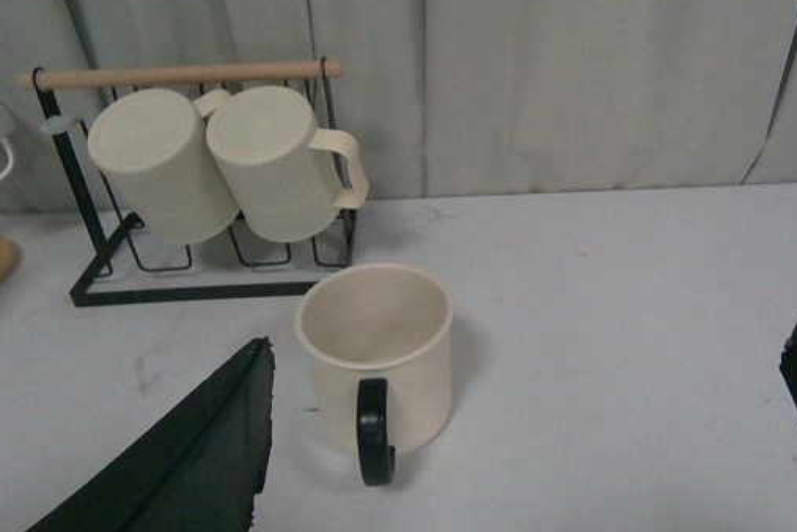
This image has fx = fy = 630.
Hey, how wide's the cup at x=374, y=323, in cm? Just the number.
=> 8.4
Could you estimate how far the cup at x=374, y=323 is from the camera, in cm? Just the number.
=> 44.3
